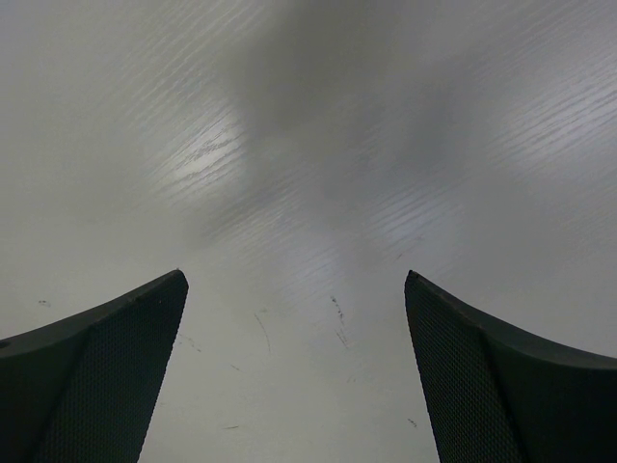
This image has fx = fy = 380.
Prompt: Find the table and give the pixel. Don't guess: give "NOT_FOUND" if it isn't shown.
Response: column 289, row 145

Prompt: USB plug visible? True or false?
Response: False

